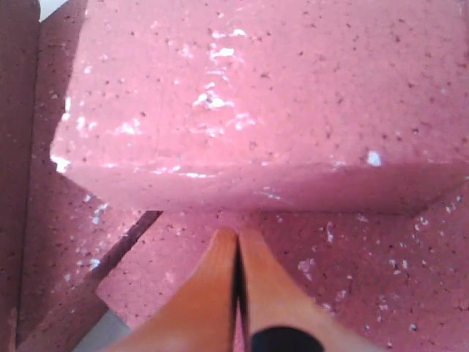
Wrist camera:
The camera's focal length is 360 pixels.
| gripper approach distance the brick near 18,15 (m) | 0.088 |
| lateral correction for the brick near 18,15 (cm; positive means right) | -10.5 |
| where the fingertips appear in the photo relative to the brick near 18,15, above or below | below |
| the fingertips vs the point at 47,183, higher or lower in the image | lower |
